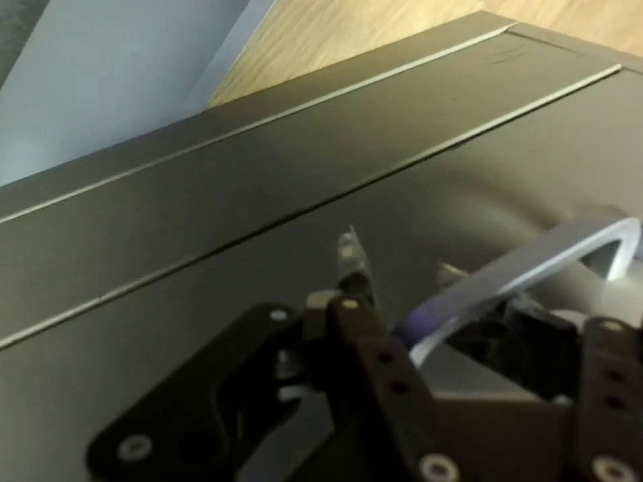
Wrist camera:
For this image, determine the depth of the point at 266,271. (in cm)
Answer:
19.8 cm
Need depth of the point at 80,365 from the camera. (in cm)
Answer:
17.3 cm
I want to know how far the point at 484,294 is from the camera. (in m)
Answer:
0.133 m
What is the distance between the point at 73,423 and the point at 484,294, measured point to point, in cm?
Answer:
13.4 cm
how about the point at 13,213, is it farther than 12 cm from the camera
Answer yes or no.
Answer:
Yes
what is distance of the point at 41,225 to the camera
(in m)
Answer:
0.235 m
